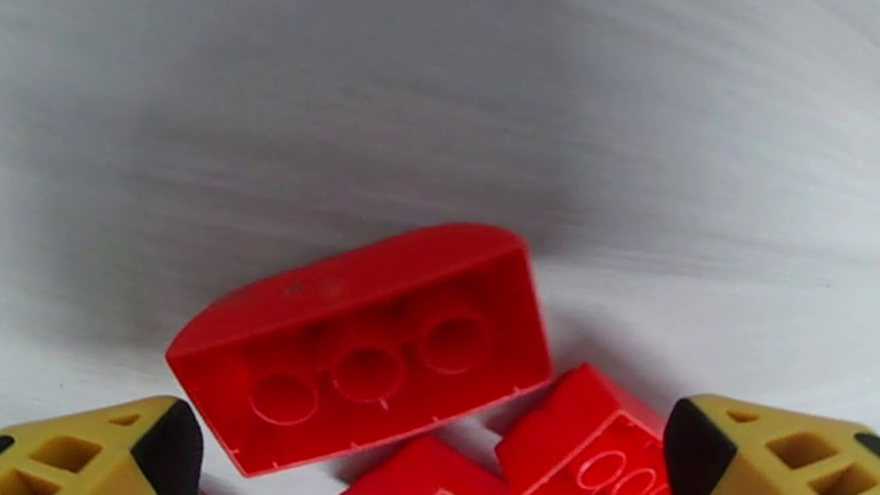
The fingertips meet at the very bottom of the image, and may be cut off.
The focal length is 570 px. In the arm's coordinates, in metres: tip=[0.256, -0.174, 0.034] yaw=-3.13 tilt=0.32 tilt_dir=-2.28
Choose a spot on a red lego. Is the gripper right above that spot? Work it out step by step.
Red lego: at (350, 353)
Where the gripper would land: (422, 439)
Error right in the picture ≈ -0.012 m
Error up in the picture ≈ 0.019 m
Picture right, in the arm's axes = (cos(yaw), sin(yaw)) = (cos(-3.13), sin(-3.13)) = (-1.000, -0.012)
Picture up, in the arm's axes = (-sin(yaw), cos(yaw)) = (0.012, -1.000)
Move = error right × picture right + error up × picture up = -0.012 × (-1.000, -0.012) + 0.019 × (0.012, -1.000) = (0.012, -0.019) m
Goal = tip + move = (0.256, -0.174) + (0.012, -0.019) = (0.268, -0.193) m
Distance to move = √(0.012² + (-0.019)²) = 0.022 m
Lined up (within 0.02 m)? 0.022 ≥ 0.02, so no
